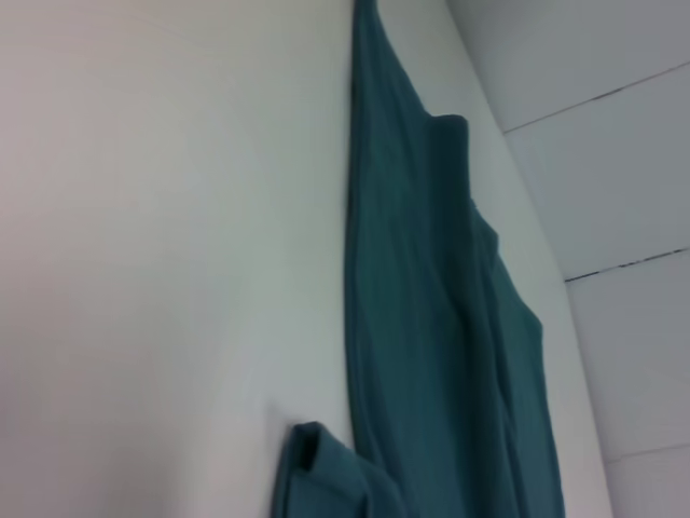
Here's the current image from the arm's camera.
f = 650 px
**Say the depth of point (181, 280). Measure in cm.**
21.0 centimeters

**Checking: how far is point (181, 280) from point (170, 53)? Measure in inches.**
3.5 inches

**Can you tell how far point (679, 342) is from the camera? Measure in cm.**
117.6 centimeters

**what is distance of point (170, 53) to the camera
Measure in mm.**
243 millimeters

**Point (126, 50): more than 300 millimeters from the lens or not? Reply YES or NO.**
NO

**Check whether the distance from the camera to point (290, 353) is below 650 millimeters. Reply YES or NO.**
YES

